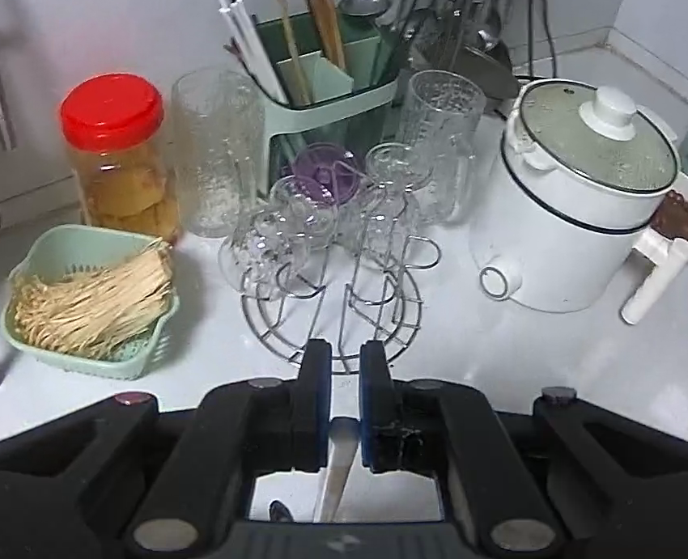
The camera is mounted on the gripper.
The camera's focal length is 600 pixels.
Out of point (664,376) and point (32,323), which one is the farther away? Tell me briefly. -> Given point (664,376) and point (32,323), the farther one from the lens is point (664,376).
Next: depth of point (452,243) minus depth of point (27,291). Tell me briefly. -> Seen from the camera, point (452,243) lies further off than point (27,291) by about 0.191m.
How much more distant than point (647,539) is point (104,309)? Tell me briefly. -> From the viewpoint, point (104,309) is farther than point (647,539) by approximately 0.409m.
In the actual world, point (27,291) is how far from point (32,323)? Tell me briefly. -> Measured point to point, point (27,291) and point (32,323) are 0.031m apart.
Let me check the distance from point (104,309) to point (452,243). Tell me briefly. -> Going straight from point (104,309) to point (452,243) covers 0.376m.
